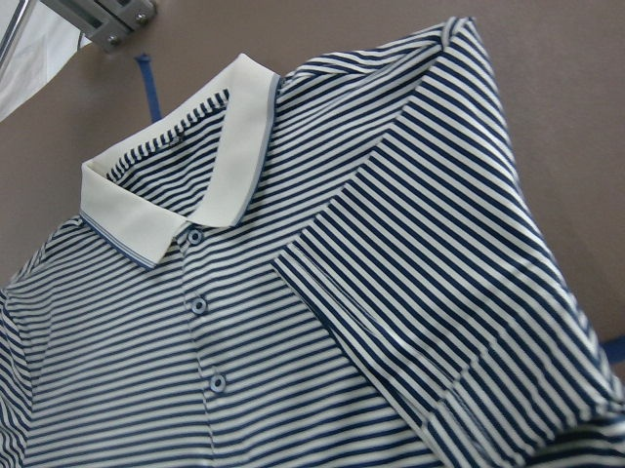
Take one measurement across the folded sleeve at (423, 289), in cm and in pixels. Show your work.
Physical size: about 12.1 cm
Opposite edges: (328, 328), (544, 241)
Size in pixels = sqrt((544 - 328)^2 + (328 - 241)^2) = 233 px
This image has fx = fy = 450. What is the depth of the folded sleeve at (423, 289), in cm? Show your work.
Depth = focal length * physical size / size in pixels = 450 * 12.1 / 233 = 23.4 cm
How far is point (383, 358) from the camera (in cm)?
23.6
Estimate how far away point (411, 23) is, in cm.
29.0
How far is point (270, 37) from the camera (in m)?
0.340
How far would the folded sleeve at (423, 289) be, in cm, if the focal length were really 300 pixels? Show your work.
Depth = focal length * physical size / size in pixels = 300 * 12.1 / 233 = 15.6 cm
